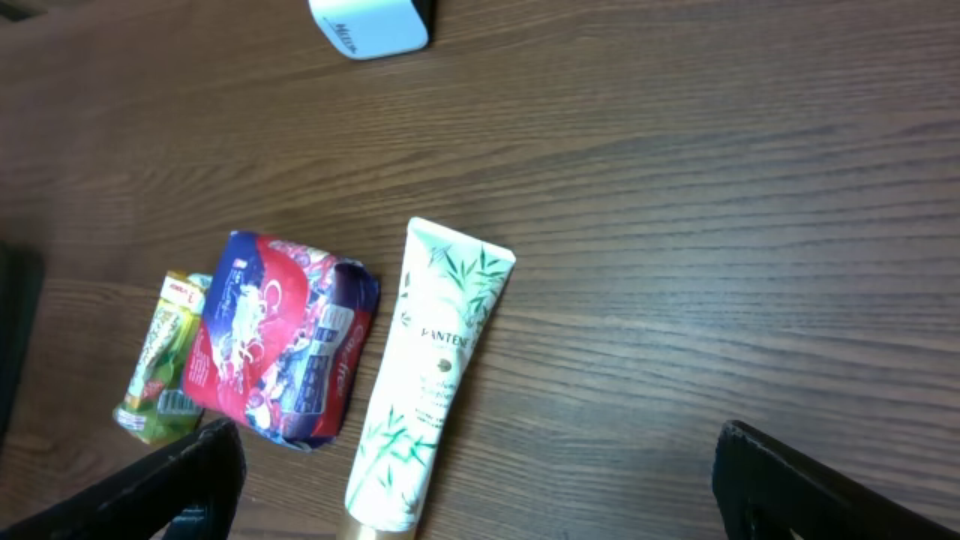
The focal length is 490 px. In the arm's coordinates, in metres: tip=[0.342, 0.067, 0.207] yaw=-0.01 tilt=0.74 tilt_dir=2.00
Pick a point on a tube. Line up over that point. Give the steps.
Tube: pixel (455, 272)
Going straight down, the gripper lands at: (606, 402)
Gap right in the picture ~ -0.083 m
Gap up in the picture ~ 0.077 m
Picture right, in the arm's axes = (cos(yaw), sin(yaw)) = (cos(-0.01), sin(-0.01)) = (1.000, -0.010)
Picture up, in the arm's axes = (-sin(yaw), cos(yaw)) = (0.010, 1.000)
Move = gap right * picture right + gap up * picture up = -0.083 * (1.000, -0.010) + 0.077 * (0.010, 1.000) = (-0.082, 0.078) m
Target = tip + move = (0.342, 0.067) + (-0.082, 0.078) = (0.260, 0.145) m
Length of the move = sqrt((-0.082)**2 + 0.078**2) = 0.113 m
Lined up before the move (within 0.02 m)? 0.113 >= 0.02, so no
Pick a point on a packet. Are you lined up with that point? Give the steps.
Packet: pixel (158, 413)
Going straight down, the gripper lands at: (606, 402)
Gap right in the picture ~ -0.339 m
Gap up in the picture ~ -0.016 m
Picture right, in the arm's axes = (cos(yaw), sin(yaw)) = (cos(-0.01), sin(-0.01)) = (1.000, -0.010)
Picture up, in the arm's axes = (-sin(yaw), cos(yaw)) = (0.010, 1.000)
Move = gap right * picture right + gap up * picture up = -0.339 * (1.000, -0.010) + (-0.016) * (0.010, 1.000) = (-0.339, -0.013) m
Target = tip + move = (0.342, 0.067) + (-0.339, -0.013) = (0.003, 0.054) m
Length of the move = sqrt((-0.339)**2 + (-0.013)**2) = 0.339 m
Lined up (within 0.02 m)? 0.339 >= 0.02, so no
